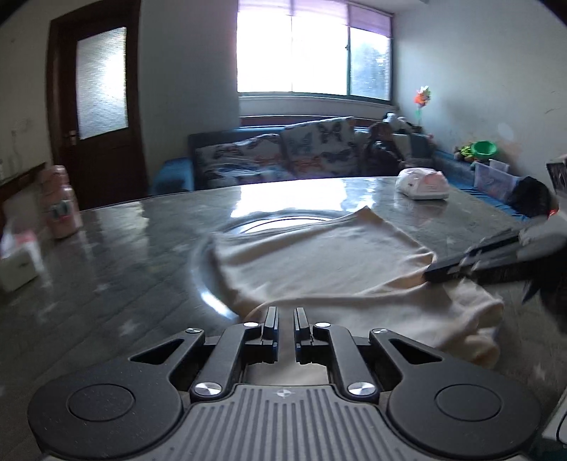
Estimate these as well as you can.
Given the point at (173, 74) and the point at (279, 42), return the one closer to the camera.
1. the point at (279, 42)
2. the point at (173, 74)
2
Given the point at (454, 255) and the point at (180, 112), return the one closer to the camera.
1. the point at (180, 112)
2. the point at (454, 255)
2
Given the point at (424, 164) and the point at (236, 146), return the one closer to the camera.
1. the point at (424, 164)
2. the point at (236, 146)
2
